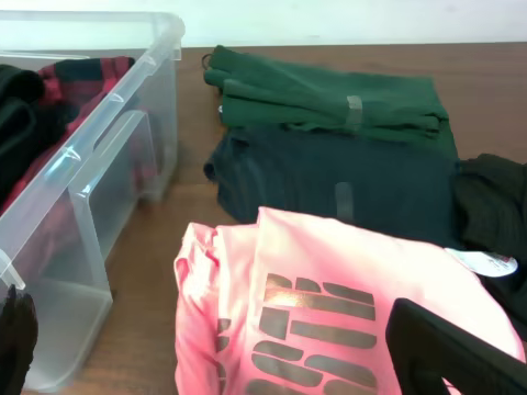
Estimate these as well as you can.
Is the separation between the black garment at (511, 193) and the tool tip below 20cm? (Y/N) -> N.
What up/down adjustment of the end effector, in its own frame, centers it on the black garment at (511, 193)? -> Down by 3.3cm.
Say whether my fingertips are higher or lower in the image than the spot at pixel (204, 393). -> Higher.
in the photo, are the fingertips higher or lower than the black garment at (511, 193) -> Lower.
